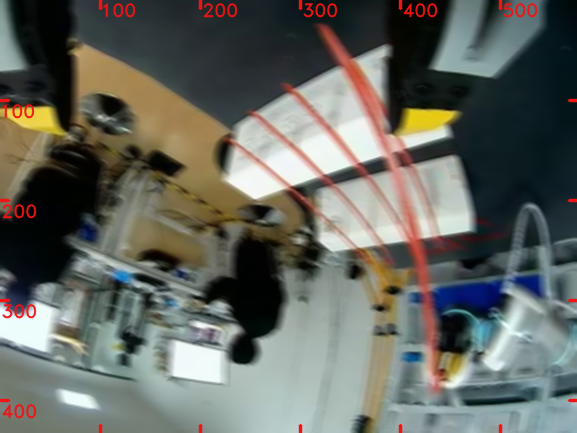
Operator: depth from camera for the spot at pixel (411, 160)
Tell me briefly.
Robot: 0.44 metres, roughly.
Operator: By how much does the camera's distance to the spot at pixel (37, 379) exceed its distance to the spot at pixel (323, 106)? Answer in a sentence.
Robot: The spot at pixel (37, 379) sits 2.28 metres further back.
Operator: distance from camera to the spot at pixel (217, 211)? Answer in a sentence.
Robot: It's about 2.34 metres away.
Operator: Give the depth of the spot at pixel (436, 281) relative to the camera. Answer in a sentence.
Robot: I'd estimate 2.18 metres.
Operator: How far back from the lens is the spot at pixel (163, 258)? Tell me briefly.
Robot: 3.61 metres.
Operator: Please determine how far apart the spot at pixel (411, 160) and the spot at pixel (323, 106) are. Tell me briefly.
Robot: About 0.23 metres, straight-line.
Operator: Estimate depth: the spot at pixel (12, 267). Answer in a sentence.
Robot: It's about 0.82 metres away.
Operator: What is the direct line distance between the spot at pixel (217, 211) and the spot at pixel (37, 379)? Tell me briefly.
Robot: approx 4.34 metres
